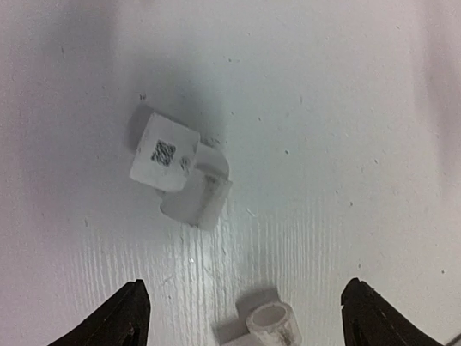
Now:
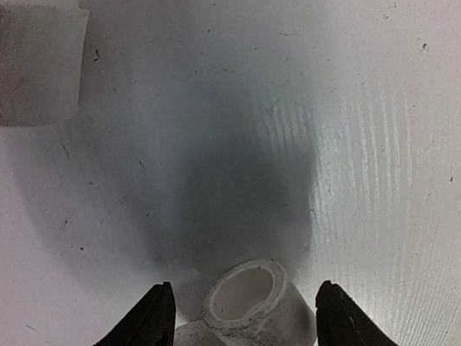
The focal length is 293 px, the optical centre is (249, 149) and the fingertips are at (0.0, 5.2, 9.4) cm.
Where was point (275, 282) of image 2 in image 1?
[286, 309]
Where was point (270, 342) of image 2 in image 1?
[288, 336]
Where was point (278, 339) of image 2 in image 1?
[291, 335]
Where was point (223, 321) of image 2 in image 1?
[260, 326]
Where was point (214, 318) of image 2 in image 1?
[255, 325]
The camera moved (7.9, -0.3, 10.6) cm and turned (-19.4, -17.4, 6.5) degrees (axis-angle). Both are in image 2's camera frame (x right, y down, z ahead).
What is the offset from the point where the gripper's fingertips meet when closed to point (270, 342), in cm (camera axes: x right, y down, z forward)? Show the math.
Match in image 1: (288, 336)
Lens distortion: too large to triangulate
Estimated depth ≈ 7.9 cm
Right of the camera ≈ 0.7 cm
Down from the camera ≈ 6.2 cm
From the fingertips = (right, down, depth) - fingertips = (0.7, 6.2, 7.9) - (0.0, 5.2, 9.4) = (0.7, 1.0, -1.5) cm
Between the fingers? yes
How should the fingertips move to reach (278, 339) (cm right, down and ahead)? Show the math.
Match in image 1: (291, 335)
Lens distortion: too large to triangulate
Estimated depth ≈ 8.0 cm
Right of the camera ≈ 0.9 cm
Down from the camera ≈ 6.1 cm
From the fingertips = (right, down, depth) - fingertips = (0.9, 6.1, 8.0) - (0.0, 5.2, 9.4) = (0.9, 0.9, -1.4) cm
Between the fingers? yes
